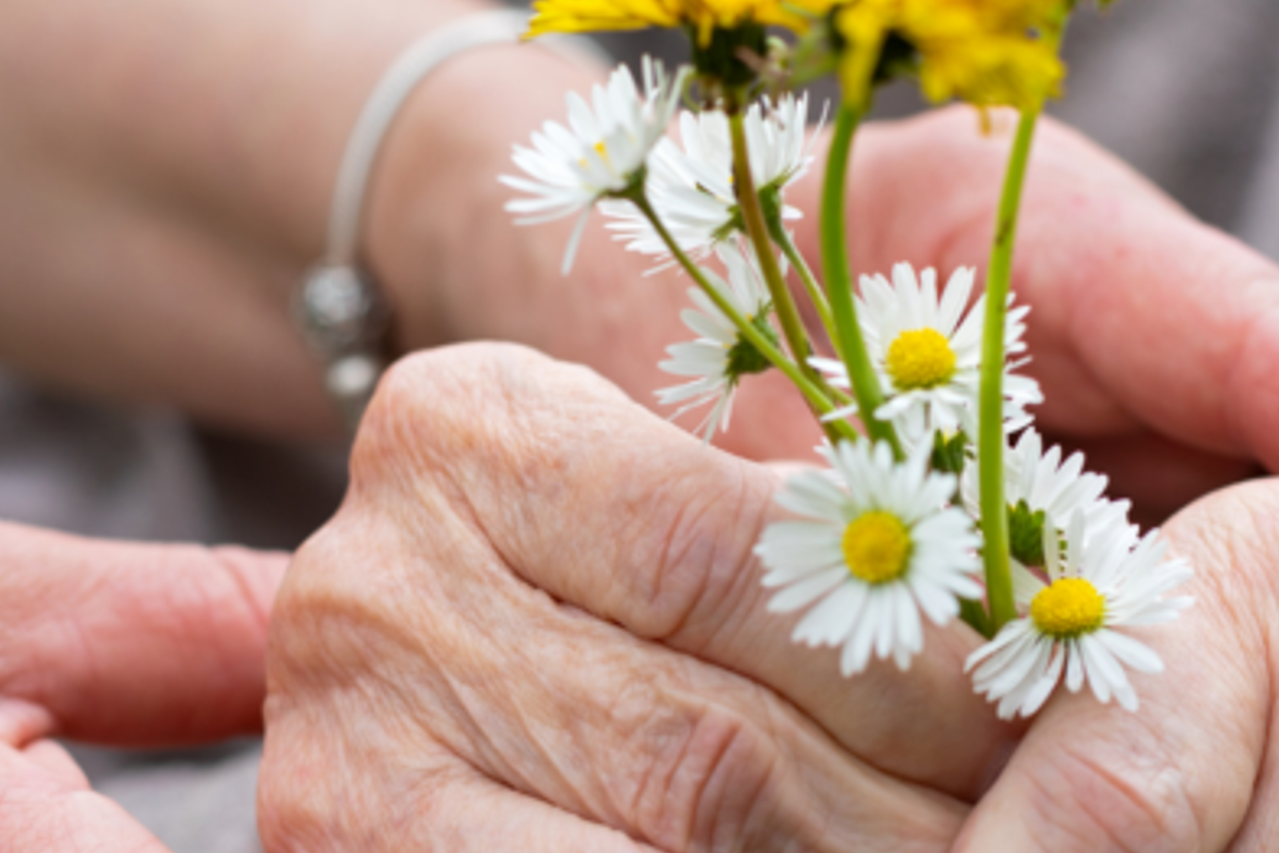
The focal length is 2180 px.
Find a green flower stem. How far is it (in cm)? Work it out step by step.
Location: (994, 389)
Endpoints: (994, 616), (1026, 115)
Size in pixels = sqrt((1026 - 994)**2 + (616 - 115)**2) = 502 px
Actual size ~ 5.8 cm
Depth = focal length * actual size / size in pixels = 2180 * 5.8 / 502 = 25.2 cm
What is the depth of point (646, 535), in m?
0.28
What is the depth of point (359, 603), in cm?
30.4
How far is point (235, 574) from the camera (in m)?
0.36
